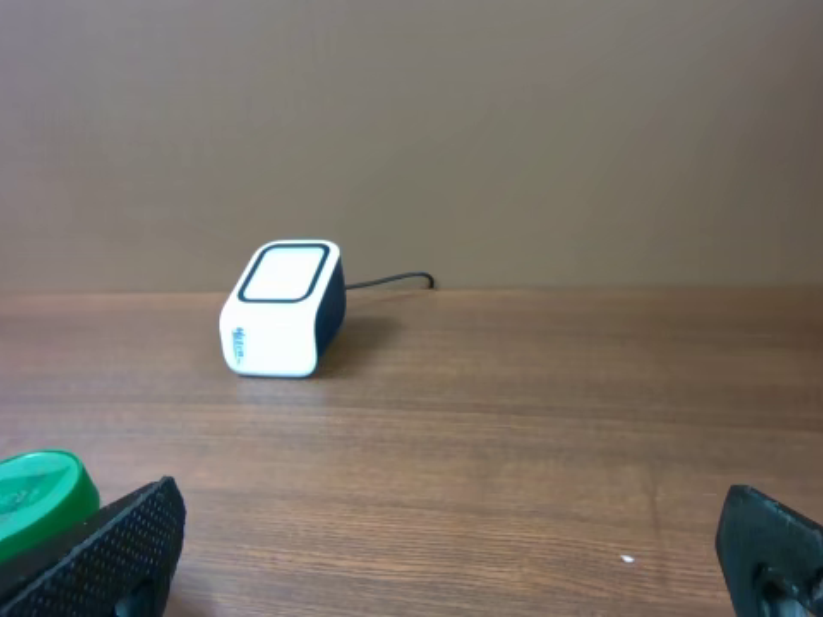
if the hand moves 8 centimeters straight ahead, does it still fall short of the green-lidded jar
a) Yes b) No
Answer: a) Yes
gripper to the green-lidded jar: go left or go right?
a) right b) left
Answer: b) left
